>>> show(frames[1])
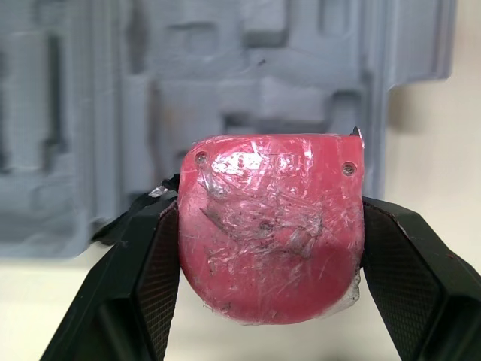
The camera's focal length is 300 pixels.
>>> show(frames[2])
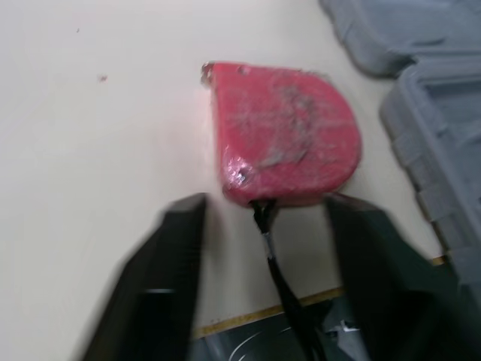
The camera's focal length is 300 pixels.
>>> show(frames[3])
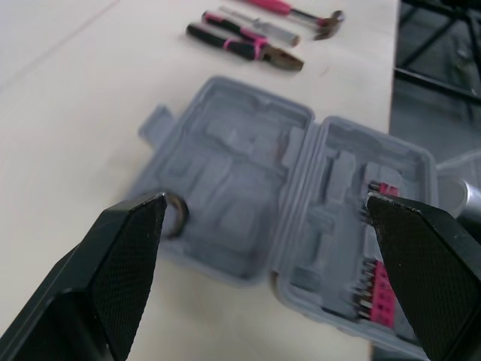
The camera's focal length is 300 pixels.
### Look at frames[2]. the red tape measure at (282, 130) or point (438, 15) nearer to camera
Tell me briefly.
Looks like the red tape measure at (282, 130).

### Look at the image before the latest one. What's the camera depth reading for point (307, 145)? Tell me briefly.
I'd estimate 0.110 m.

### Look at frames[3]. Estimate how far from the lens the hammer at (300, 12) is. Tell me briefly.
Roughly 0.432 m from the viewpoint.

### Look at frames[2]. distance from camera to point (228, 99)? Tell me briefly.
Around 0.112 m.

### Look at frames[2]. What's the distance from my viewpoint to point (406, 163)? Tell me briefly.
I'd estimate 0.128 m.

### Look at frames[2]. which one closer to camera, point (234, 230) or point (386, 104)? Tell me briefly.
I'd say point (234, 230).

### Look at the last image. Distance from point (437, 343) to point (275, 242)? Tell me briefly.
It comes to 0.159 m.

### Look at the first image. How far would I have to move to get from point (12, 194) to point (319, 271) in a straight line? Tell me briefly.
I'd say 0.142 m.

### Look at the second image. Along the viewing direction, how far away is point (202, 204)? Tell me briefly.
I'd say 0.101 m.

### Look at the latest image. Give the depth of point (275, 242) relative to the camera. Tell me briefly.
0.224 m or so.

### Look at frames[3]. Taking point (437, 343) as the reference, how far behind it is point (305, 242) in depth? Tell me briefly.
0.167 m.

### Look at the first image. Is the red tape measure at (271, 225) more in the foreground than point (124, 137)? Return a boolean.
True

